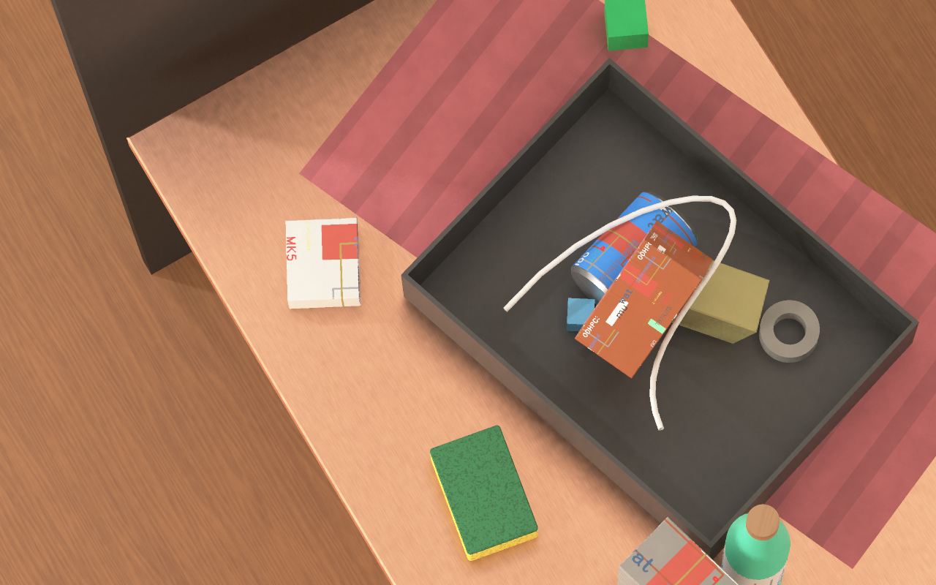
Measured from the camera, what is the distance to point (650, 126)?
3.883 meters

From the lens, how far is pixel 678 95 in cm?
389.5

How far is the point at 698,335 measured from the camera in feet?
12.539

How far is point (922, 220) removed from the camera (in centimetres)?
453.4

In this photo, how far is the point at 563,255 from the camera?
148.98 inches

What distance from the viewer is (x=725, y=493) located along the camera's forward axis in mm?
3777

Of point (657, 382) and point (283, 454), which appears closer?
point (657, 382)

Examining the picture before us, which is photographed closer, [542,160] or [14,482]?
[542,160]

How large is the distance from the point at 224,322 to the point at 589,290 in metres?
0.818

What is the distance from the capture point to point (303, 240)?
150.84 inches

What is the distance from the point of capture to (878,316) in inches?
150.20

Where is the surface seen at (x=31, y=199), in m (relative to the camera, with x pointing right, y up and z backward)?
(-0.511, 0.109, -4.565)

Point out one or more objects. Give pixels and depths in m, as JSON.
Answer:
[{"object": "block", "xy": [626, 24], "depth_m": 3.875}]

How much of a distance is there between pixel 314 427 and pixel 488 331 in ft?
0.636

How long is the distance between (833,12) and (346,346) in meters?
1.027

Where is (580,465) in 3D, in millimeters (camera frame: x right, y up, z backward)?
(110, -168, -3792)

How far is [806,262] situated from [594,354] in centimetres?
22.8

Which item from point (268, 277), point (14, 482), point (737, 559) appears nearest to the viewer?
point (737, 559)
